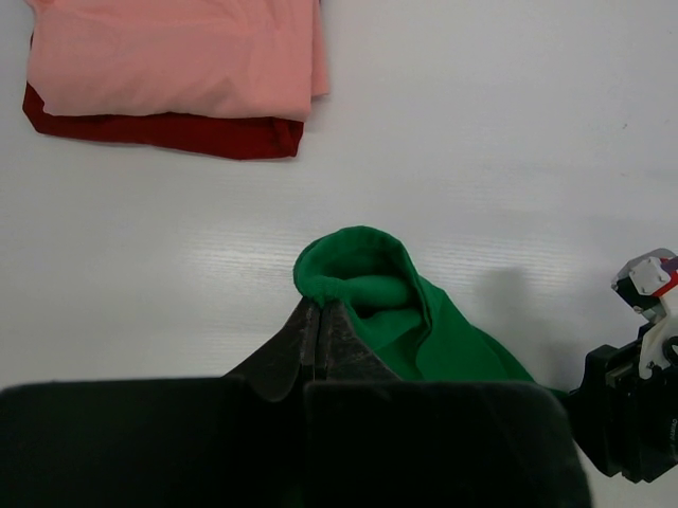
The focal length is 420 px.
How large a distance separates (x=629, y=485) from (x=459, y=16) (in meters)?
0.483

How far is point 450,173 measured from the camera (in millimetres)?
401

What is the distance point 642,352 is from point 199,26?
42.0 centimetres

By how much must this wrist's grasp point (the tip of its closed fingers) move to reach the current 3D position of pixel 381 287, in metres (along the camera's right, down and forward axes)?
(0.024, -0.004, 0.035)

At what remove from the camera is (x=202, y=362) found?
0.377 m

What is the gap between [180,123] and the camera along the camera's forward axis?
37.1cm

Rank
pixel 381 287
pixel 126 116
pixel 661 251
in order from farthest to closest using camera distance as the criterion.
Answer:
1. pixel 126 116
2. pixel 661 251
3. pixel 381 287

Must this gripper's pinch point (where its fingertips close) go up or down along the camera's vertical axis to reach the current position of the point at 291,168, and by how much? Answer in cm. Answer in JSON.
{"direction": "up", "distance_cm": 10.3}

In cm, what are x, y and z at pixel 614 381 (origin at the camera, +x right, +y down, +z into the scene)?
(18.7, 8.3, 28.1)

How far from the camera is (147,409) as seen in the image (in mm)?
33

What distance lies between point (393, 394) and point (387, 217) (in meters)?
0.367

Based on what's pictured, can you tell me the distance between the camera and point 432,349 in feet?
1.121

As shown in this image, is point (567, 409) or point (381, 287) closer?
point (381, 287)

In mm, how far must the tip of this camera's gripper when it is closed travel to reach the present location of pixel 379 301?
40

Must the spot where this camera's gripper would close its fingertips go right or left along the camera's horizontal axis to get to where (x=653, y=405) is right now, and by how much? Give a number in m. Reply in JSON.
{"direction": "right", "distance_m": 0.214}

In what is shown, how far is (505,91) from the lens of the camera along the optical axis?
0.411m

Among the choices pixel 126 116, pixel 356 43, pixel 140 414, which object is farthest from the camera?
pixel 356 43

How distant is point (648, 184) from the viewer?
16.05 inches

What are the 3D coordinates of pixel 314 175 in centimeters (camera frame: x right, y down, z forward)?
(-2.7, -8.1, 39.7)

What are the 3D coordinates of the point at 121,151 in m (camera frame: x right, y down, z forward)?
(-0.210, -0.103, 0.392)

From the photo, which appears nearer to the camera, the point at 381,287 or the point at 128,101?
the point at 381,287

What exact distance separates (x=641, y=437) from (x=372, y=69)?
378mm

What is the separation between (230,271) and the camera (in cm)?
38.5

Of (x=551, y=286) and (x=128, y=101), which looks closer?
(x=128, y=101)

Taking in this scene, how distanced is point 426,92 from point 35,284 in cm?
41.3

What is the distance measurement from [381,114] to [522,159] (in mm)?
145

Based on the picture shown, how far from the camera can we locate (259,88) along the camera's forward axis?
35.2 centimetres
